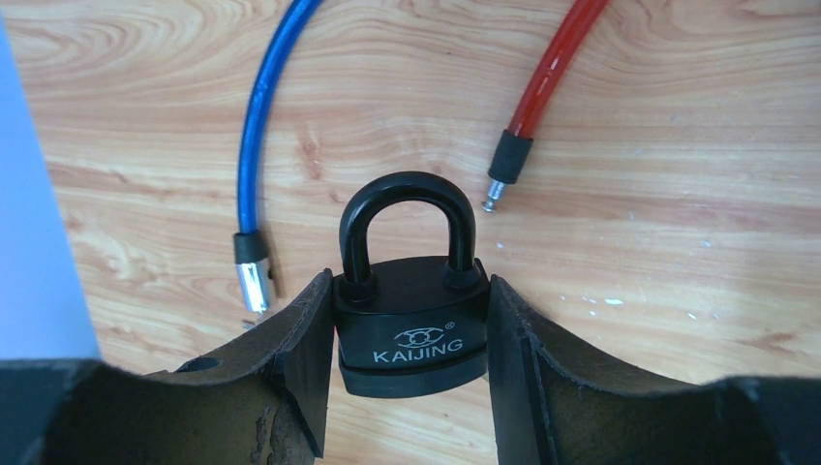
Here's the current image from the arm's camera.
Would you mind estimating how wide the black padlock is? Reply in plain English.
The black padlock: about 0.049 metres.
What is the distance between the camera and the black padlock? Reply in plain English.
It's about 0.129 metres away.
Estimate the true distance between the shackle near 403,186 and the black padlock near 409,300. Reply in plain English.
About 0.036 metres apart.
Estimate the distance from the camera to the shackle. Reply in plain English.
Roughly 0.115 metres from the viewpoint.
